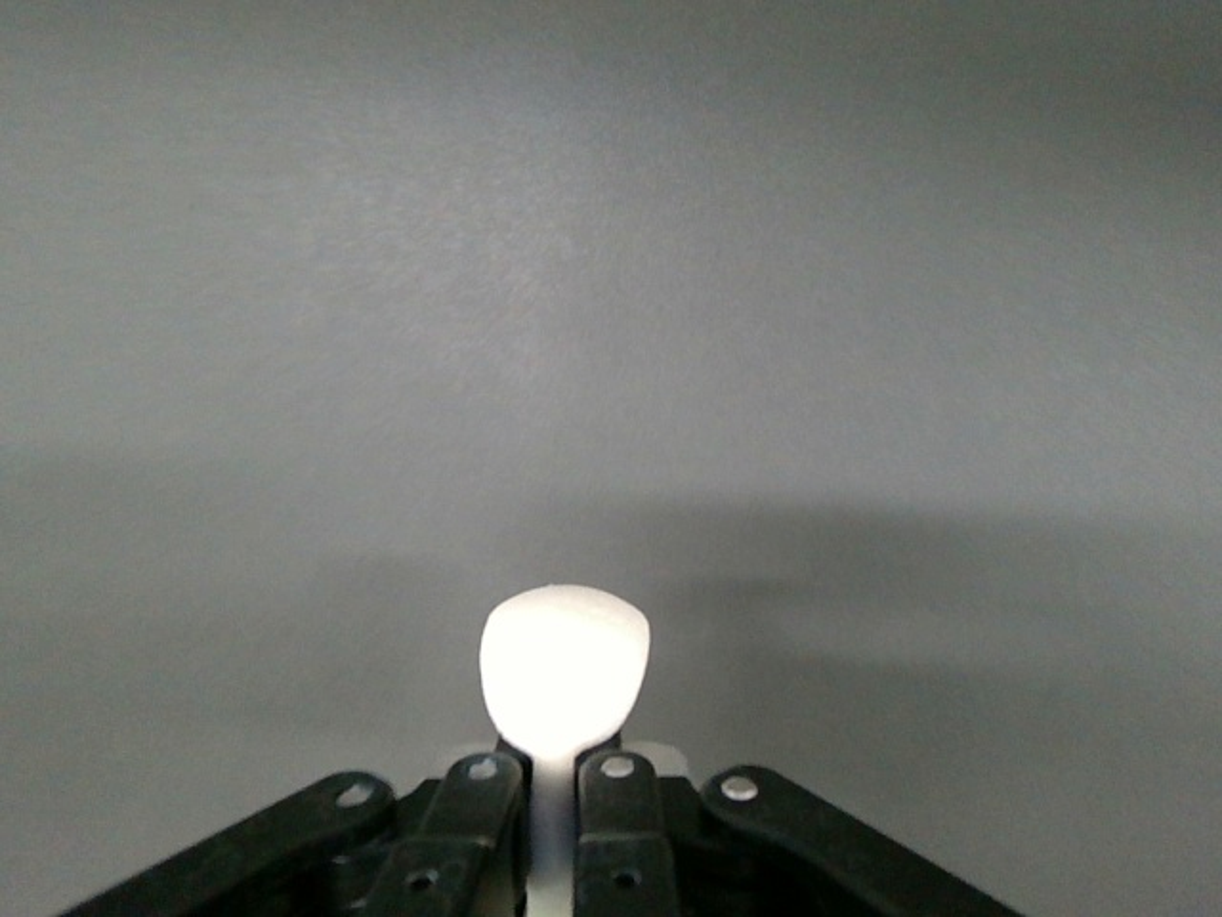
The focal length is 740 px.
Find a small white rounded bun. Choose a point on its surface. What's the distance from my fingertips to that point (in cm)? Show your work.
Where the fingertips would meet: pixel (570, 746), depth ≈ 16.4 cm
Small white rounded bun: pixel (562, 648), depth ≈ 14.8 cm
Forward = object depth - fingertip depth = 14.8 - 16.4 = -1.6 cm
Right of the fingertips ≈ -0.1 cm
Down from the fingertips ≈ -2.6 cm
Straight-line distance = √(forward² + right² + down²) = √((-1.6)² + (-0.1)² + (-2.6)²) = 3.1 cm
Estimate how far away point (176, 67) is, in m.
0.246
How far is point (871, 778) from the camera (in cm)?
25.7
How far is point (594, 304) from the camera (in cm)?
24.7
